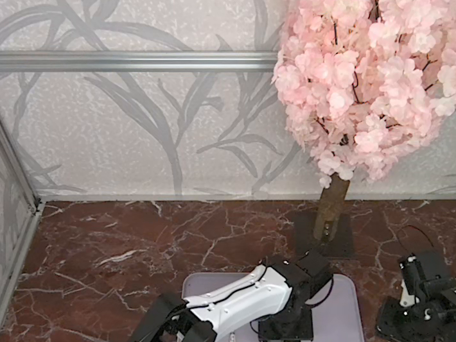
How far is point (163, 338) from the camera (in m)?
0.634
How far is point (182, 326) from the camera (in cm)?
61.5
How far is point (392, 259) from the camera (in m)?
1.116
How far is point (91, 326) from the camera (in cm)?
100.2
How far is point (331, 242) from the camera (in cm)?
113.3
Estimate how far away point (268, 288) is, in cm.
68.2
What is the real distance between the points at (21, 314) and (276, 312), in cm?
60.8
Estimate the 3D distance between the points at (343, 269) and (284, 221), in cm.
19.5
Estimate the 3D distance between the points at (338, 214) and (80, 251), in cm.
61.5
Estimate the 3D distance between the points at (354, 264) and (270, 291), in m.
0.478
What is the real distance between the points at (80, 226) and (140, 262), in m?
0.205
